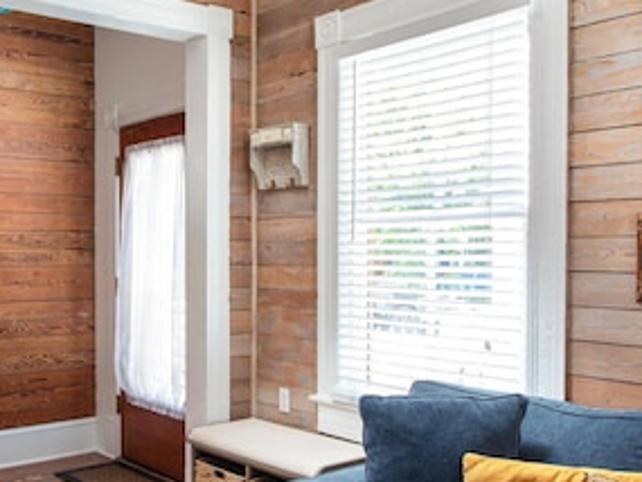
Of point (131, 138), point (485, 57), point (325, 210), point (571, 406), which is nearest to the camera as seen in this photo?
point (571, 406)

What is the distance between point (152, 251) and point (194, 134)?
1094mm

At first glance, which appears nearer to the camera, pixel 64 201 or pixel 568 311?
pixel 568 311

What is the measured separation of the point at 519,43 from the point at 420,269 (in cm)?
88

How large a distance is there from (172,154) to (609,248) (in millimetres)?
2575

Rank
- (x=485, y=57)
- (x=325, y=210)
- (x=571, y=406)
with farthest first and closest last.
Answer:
1. (x=325, y=210)
2. (x=485, y=57)
3. (x=571, y=406)

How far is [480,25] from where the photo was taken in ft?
9.73

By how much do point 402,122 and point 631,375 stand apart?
125 cm

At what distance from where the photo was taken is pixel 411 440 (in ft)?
7.82

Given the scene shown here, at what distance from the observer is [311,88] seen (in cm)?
359

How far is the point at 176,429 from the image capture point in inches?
173

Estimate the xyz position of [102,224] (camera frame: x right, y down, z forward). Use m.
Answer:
(-1.45, -0.11, 5.05)

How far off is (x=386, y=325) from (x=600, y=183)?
3.29 ft

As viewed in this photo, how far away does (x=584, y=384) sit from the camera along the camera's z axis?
2699mm

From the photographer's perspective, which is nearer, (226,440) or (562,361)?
(562,361)

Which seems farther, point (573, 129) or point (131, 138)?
point (131, 138)

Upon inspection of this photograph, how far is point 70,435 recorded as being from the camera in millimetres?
4943

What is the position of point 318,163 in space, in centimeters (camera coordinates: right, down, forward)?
(-2, -34, 353)

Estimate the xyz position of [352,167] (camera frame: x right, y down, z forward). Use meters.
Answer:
(0.12, -0.31, 3.40)

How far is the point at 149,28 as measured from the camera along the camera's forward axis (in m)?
3.54

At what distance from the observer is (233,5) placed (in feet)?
12.5

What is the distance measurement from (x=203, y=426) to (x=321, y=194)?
1.20m

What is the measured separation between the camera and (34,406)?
4.79 m
